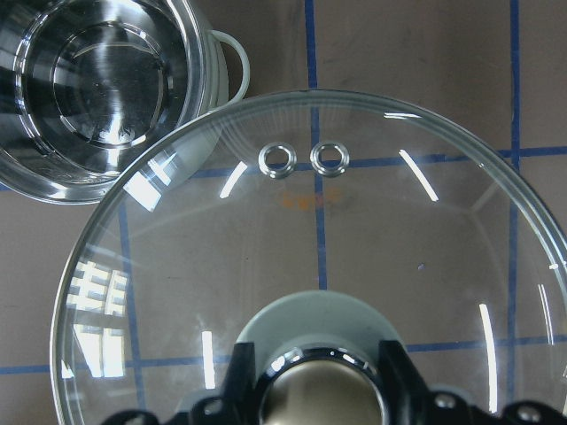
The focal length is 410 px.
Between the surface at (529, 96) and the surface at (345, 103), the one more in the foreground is the surface at (345, 103).
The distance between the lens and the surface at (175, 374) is 234 mm.
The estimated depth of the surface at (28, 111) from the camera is 422 mm.
